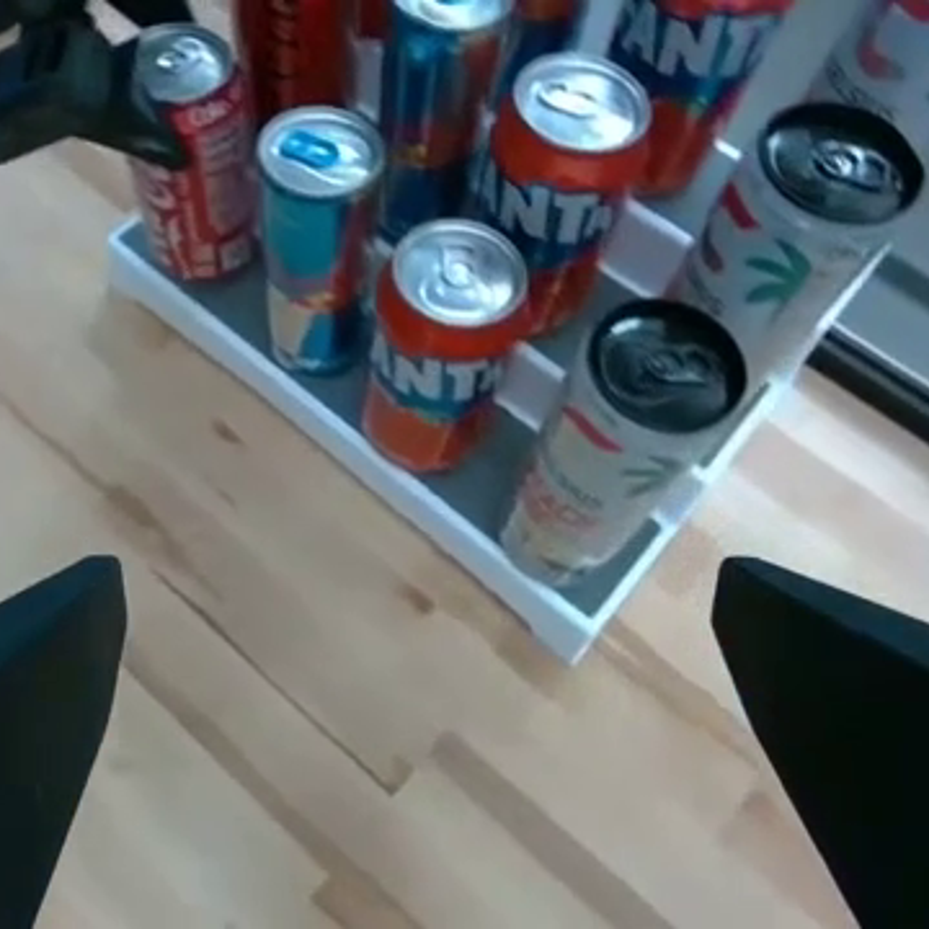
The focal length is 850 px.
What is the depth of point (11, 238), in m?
0.539
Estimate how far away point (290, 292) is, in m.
0.395
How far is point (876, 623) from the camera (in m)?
0.085
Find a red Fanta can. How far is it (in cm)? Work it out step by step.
Location: (553, 176)
Edge pixels: (479, 162), (616, 216)
Apparent span = √((616 − 479)² + (216 − 162)²) = 147 px
Physical span ≈ 6.1 cm
Depth = focal length × physical span ÷ apparent span = 850 × 6.1 ÷ 147 = 35.3 cm
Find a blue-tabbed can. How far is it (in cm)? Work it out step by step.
Location: (318, 143)
Edge pixels: (261, 239), (370, 239)
Apparent span = 370 − 261 = 109 px
Physical span ≈ 4.8 cm
Depth = focal length × physical span ÷ apparent span = 850 × 4.8 ÷ 109 = 37.4 cm
